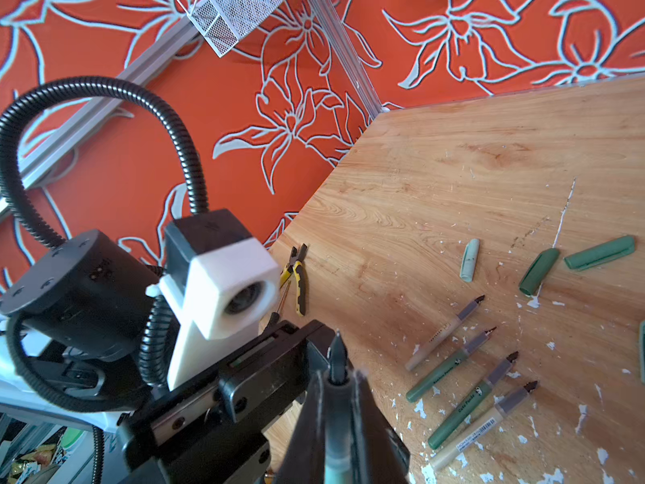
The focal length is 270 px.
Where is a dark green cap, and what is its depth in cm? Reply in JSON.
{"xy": [542, 264], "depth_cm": 30.2}
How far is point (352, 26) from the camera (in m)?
0.694
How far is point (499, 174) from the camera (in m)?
0.425
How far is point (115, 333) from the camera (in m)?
0.163
